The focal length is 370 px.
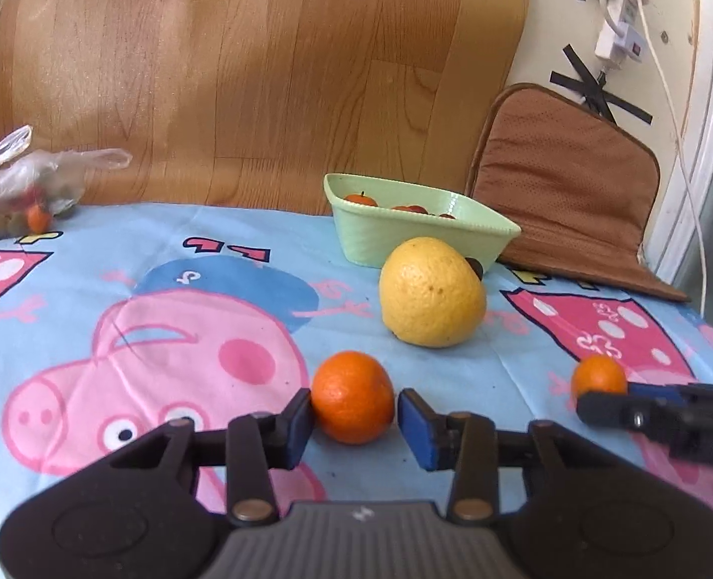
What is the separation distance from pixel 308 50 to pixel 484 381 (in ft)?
1.275

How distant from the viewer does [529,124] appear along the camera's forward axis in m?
0.428

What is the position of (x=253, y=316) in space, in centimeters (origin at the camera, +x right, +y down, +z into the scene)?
(-6.2, 1.6, 21.9)

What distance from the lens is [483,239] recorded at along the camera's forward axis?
0.294 metres

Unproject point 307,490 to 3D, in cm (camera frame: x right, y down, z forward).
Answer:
(-1.9, 7.5, 12.5)

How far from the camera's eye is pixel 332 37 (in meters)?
0.357

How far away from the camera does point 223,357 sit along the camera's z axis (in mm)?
182

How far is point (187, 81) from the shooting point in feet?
1.207

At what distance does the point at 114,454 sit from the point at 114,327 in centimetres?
14.3

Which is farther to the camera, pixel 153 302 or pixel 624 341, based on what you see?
pixel 624 341

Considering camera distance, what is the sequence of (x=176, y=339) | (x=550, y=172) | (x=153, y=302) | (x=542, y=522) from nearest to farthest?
(x=542, y=522) < (x=176, y=339) < (x=153, y=302) < (x=550, y=172)

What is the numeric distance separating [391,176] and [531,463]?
0.434 m

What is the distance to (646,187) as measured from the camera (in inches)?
19.14

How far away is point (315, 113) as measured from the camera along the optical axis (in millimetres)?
415

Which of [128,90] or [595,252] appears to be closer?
[128,90]

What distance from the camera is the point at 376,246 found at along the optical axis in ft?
0.963

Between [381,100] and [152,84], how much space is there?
28.7 centimetres

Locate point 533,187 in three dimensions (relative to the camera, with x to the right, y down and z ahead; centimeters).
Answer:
(24.7, -14.7, 47.2)

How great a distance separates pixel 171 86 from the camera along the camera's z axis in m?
0.367

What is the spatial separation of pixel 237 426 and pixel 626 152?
63.7cm

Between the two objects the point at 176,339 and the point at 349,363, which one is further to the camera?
the point at 176,339

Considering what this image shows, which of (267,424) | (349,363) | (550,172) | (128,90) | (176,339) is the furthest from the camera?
(550,172)

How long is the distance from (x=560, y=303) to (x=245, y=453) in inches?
12.29
